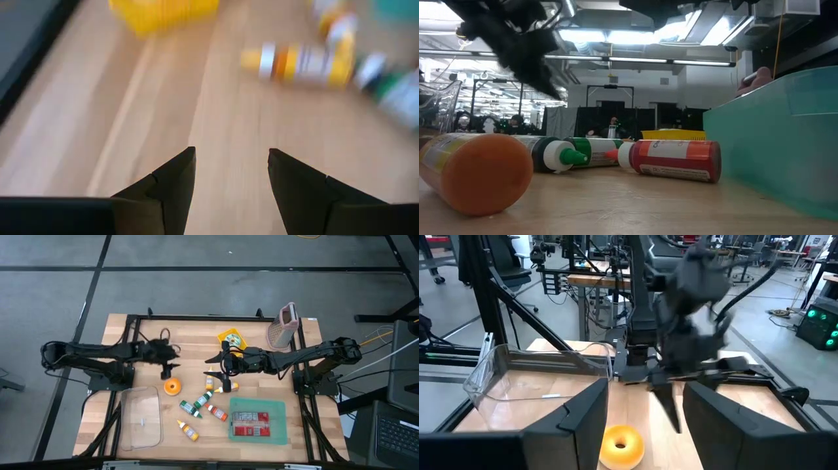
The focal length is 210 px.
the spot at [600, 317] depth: 306 centimeters
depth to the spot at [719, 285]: 25 centimeters
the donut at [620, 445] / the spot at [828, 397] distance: 234 centimeters
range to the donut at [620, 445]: 38 centimeters
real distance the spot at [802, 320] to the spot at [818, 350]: 46 centimeters
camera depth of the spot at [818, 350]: 271 centimeters
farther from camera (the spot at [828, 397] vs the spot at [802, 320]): the spot at [802, 320]
